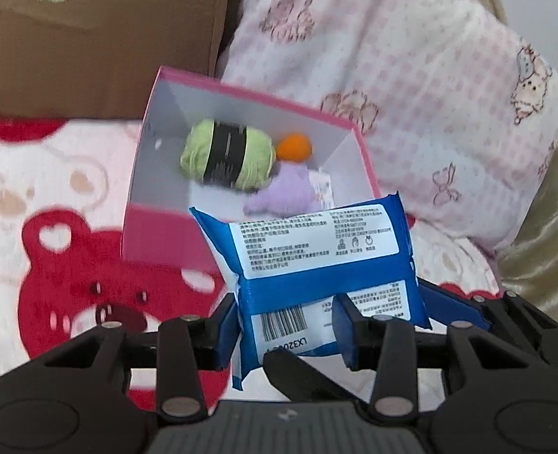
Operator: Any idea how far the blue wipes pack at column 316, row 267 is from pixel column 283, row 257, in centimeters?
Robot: 1.5cm
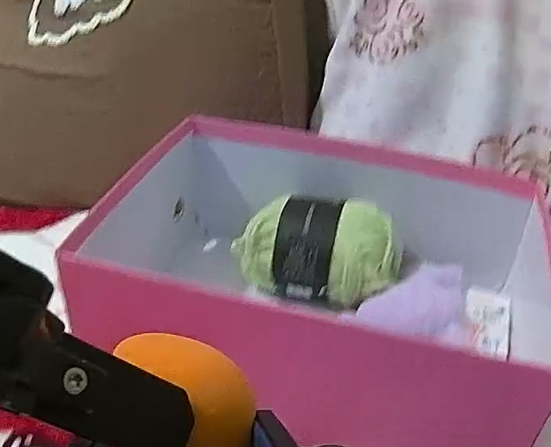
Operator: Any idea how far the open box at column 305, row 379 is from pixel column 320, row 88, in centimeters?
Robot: 32.4cm
